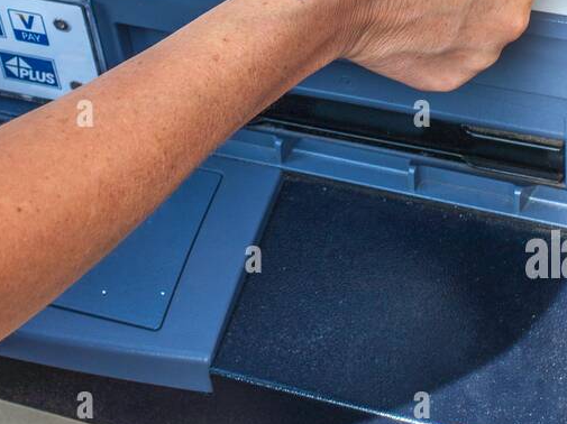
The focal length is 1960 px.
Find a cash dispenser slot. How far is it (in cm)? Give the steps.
Location: (421, 139)
Edges: (267, 110), (561, 163)
Span in the image = √((561 − 267)² + (163 − 110)²) = 299 px
Actual span ≈ 15.8 cm
Distance from the camera = focal length × actual span / span in the image = 1960 × 15.8 / 299 = 103.6 cm
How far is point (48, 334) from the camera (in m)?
1.026
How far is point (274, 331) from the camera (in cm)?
100.0
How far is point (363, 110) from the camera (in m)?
1.045
